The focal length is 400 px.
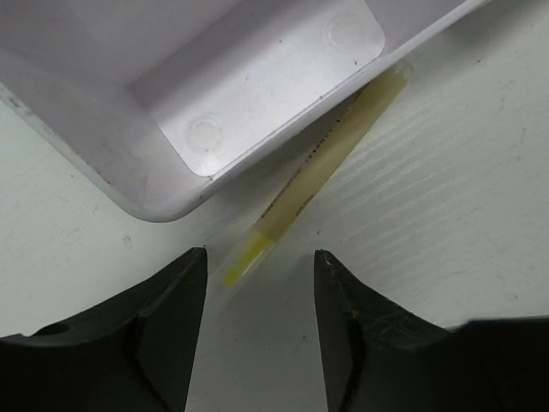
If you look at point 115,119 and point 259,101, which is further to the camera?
point 259,101

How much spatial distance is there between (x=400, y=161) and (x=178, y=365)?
109mm

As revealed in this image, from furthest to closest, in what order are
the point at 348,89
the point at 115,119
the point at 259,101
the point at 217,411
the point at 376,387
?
the point at 217,411
the point at 259,101
the point at 115,119
the point at 348,89
the point at 376,387

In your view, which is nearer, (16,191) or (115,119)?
(115,119)

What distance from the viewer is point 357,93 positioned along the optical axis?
0.497 feet

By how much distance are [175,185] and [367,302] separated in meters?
0.059

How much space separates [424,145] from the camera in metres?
0.157

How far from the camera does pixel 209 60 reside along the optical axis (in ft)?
0.479

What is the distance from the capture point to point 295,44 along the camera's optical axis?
5.74 inches

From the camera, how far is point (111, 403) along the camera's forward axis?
65 mm

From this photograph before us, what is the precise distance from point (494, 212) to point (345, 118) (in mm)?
73

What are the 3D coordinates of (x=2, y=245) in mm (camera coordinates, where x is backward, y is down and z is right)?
(-158, 16, -109)

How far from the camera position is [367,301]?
94 mm

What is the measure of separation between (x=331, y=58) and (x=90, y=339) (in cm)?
12.3

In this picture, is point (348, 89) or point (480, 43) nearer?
point (348, 89)

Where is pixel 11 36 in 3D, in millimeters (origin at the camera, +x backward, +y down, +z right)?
(-72, -31, -48)

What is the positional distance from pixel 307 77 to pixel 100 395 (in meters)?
0.122

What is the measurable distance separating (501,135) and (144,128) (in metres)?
0.135

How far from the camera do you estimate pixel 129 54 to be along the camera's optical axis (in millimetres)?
128

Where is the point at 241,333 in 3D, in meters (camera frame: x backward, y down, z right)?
(-0.166, 0.053, -0.014)

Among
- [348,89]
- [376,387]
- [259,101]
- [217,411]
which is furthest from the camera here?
[217,411]

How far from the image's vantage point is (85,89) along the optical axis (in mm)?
101

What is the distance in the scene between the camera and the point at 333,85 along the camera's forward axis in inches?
5.85
